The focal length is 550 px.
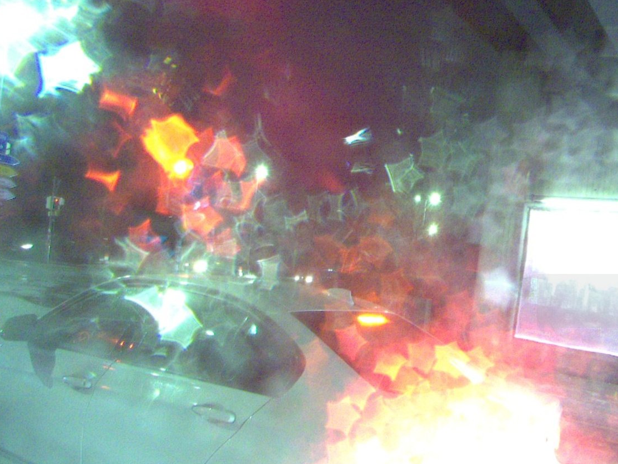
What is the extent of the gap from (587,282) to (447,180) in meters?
27.6

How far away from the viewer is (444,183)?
35.3 metres

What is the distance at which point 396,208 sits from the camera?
3776cm

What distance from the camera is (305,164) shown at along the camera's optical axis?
29454 millimetres

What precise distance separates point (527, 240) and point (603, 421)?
4.47 m

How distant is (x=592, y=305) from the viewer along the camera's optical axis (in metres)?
9.64

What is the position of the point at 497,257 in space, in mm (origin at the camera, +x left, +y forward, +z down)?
(-3844, 10891, 493)

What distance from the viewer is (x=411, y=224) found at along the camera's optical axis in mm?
37644

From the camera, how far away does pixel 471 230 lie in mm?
17314

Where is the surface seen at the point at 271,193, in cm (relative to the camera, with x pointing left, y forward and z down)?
(502, 7654, -492)

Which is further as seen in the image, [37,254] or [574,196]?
[37,254]

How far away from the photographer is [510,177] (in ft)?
35.9

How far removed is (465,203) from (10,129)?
2278cm

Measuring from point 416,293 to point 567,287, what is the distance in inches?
207

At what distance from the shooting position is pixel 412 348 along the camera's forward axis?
10.2ft

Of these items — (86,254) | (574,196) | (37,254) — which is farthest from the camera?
(86,254)

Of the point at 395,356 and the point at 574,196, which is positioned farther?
the point at 574,196

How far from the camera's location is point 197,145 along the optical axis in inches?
2585

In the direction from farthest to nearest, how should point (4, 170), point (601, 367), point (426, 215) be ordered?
point (426, 215), point (4, 170), point (601, 367)

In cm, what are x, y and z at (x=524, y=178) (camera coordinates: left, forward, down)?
(-434, 1078, -104)

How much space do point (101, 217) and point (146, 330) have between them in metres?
51.2

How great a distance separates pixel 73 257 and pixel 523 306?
26.9 m

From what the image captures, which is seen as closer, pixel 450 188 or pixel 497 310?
pixel 497 310
